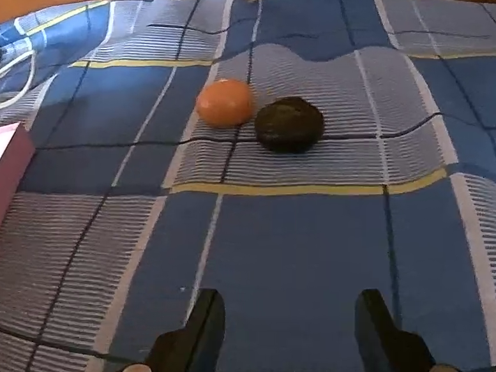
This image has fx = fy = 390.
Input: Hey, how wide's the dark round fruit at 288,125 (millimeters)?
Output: 43 mm
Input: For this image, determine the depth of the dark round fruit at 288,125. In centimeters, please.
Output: 23 cm
